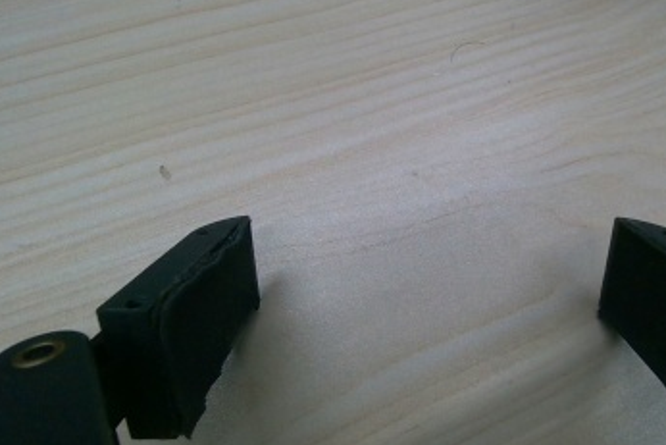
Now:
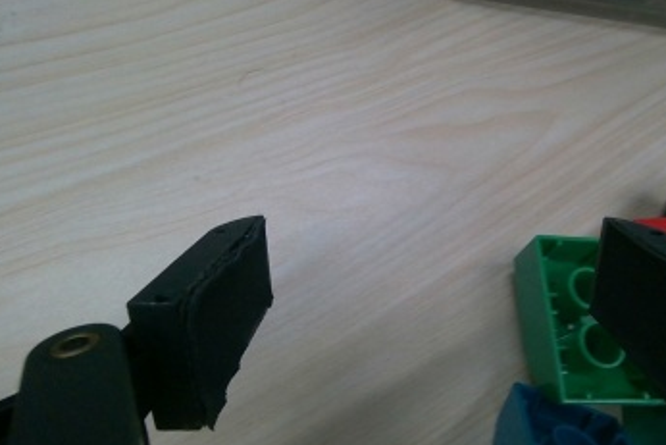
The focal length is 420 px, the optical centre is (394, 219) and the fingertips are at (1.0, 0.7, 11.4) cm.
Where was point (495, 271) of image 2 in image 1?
out of view
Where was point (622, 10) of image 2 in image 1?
out of view
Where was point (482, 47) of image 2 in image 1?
out of view
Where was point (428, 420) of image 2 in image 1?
out of view
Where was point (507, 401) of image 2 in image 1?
out of view
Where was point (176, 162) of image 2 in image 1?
[387, 152]
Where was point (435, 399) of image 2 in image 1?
out of view
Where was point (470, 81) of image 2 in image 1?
out of view
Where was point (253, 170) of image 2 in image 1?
[486, 166]
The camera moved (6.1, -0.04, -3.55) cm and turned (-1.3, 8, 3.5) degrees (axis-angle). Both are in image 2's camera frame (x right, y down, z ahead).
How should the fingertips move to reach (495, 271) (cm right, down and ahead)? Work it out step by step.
Match in image 1: out of view, so can't triangulate
Depth ≈ 14.7 cm
Right of the camera = (x - centre x) * depth / focal length = (495 - 394) * 14.7 / 420 = 3.5 cm
Down from the camera = (y - centre y) * depth / focal length = (271 - 219) * 14.7 / 420 = 1.8 cm
Offset = (right, down, depth) - fingertips = (3.5, 1.8, 14.7) - (1.0, 0.7, 11.4) = (2.5, 1.1, 3.3) cm
Between the fingers? no
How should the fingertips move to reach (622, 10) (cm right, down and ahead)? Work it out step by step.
Match in image 1: out of view, so can't triangulate
Depth ≈ 20.6 cm
Right of the camera ≈ 11.4 cm
Down from the camera ≈ -10.4 cm
Offset = (right, down, depth) - fingertips = (11.4, -10.4, 20.6) - (1.0, 0.7, 11.4) = (10.4, -11.1, 9.2) cm
Between the fingers? no
